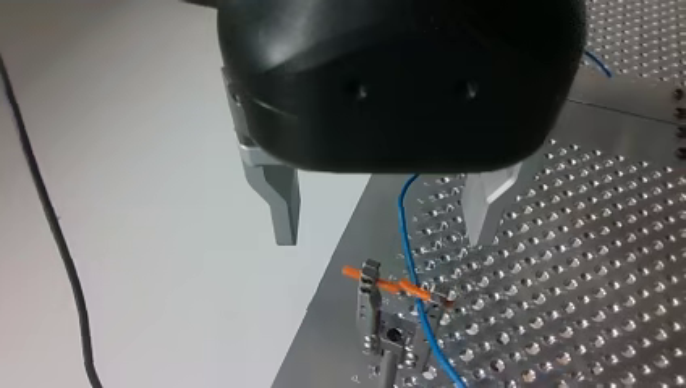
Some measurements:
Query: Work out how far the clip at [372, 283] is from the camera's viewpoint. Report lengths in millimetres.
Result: 176
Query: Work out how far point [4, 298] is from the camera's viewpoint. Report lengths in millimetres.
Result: 361
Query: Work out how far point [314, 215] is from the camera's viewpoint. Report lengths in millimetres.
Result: 408
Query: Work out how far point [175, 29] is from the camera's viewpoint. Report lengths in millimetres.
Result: 596
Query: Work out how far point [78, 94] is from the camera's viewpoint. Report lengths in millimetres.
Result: 512
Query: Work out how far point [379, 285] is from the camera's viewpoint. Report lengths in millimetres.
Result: 178
